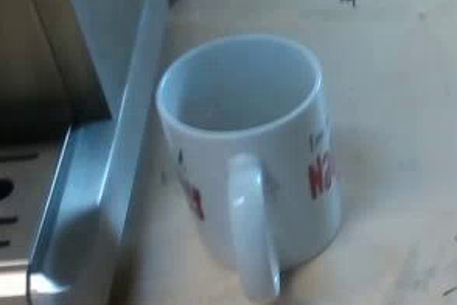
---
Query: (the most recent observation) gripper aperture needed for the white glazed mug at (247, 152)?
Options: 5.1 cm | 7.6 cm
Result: 7.6 cm
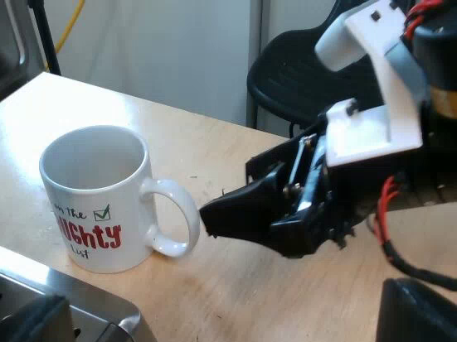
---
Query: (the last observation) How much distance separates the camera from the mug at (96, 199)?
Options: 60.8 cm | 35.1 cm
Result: 35.1 cm
